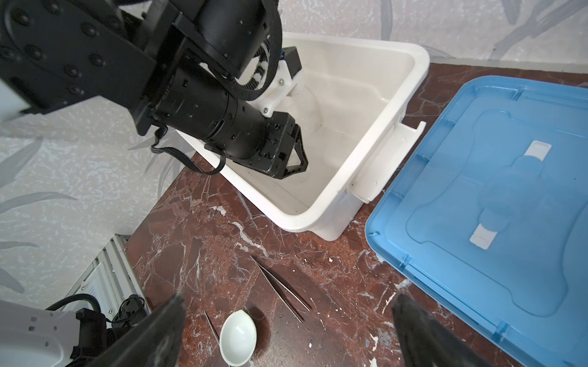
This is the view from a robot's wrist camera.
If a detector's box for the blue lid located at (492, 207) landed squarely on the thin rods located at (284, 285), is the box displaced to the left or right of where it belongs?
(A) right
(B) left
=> B
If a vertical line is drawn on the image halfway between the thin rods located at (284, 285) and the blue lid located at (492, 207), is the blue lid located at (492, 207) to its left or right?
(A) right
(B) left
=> A
